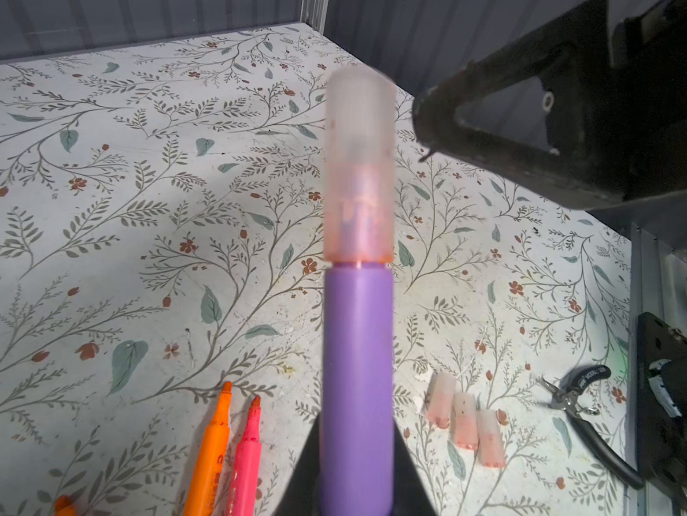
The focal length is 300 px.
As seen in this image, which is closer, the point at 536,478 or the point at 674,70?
the point at 674,70

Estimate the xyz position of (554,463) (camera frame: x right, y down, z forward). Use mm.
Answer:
(171, 155, 235)

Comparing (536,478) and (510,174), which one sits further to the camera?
(536,478)

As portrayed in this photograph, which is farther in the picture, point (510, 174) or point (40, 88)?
point (40, 88)

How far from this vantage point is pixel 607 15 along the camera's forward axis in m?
0.10

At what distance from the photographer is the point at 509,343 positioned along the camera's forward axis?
0.29m

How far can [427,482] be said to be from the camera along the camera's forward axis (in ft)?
0.68

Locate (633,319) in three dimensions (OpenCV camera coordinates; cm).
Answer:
(35.7, 7.0, 35.4)

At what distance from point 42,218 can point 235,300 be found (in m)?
0.17

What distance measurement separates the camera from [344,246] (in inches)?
2.25

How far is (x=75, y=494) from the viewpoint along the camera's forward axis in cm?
16.5

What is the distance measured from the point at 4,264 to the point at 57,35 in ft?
1.09

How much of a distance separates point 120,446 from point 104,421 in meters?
0.02

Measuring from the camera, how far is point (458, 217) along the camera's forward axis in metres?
0.38

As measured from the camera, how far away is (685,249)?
1.533 ft

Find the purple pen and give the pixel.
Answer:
(356, 382)

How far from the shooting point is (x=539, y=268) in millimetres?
363

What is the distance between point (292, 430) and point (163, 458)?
0.253ft
